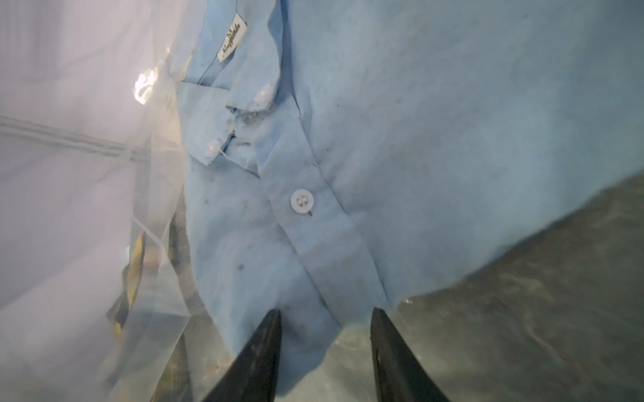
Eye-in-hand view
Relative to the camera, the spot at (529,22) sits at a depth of 0.082 metres.
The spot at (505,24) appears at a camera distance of 0.086 metres.
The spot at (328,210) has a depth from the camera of 0.114 metres.
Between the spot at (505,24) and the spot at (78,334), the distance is 0.850 metres.
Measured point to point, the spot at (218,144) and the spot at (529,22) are 0.163 metres apart.
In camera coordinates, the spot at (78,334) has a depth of 0.523 metres.
